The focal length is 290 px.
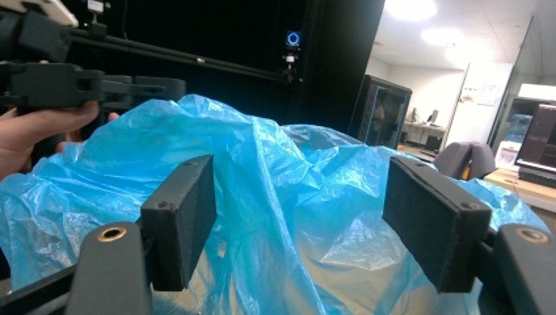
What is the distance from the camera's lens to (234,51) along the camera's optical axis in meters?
1.362

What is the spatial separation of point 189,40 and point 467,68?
4420mm

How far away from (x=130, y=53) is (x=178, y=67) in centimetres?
20.0

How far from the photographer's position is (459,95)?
422.3 centimetres

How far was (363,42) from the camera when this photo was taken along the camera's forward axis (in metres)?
1.435

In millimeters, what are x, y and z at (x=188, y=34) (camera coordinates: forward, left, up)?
(1177, 370, 507)

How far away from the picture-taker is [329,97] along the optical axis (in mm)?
1573

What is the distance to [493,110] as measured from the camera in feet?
12.964

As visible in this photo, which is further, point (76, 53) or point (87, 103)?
point (76, 53)

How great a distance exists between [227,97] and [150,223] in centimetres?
138.0

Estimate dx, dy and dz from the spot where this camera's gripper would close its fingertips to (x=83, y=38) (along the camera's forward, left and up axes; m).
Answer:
(0.772, 0.616, 0.377)

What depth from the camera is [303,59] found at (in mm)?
1590

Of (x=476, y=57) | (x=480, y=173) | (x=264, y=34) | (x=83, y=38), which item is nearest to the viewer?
(x=83, y=38)

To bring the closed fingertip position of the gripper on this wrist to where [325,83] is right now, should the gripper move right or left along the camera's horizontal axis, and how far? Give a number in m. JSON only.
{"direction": "right", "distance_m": 0.261}

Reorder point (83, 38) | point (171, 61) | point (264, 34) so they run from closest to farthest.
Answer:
point (83, 38), point (171, 61), point (264, 34)

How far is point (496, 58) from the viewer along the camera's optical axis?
12.915 ft

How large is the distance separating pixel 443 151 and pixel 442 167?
0.177 m

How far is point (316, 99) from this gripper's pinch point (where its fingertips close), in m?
1.565

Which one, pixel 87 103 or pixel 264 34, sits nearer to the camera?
pixel 87 103

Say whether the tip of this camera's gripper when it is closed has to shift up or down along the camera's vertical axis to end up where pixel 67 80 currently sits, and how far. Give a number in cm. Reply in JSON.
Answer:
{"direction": "up", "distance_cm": 6.1}

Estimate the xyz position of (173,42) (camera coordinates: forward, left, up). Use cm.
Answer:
(113.9, 41.6, 46.0)

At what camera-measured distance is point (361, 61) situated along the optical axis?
1.450 meters

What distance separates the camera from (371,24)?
4.609 ft

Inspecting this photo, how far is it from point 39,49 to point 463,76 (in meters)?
5.073

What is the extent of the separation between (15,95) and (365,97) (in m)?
1.491

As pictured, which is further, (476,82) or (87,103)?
(476,82)

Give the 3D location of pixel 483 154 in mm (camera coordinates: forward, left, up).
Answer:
(3235, -2355, 34)
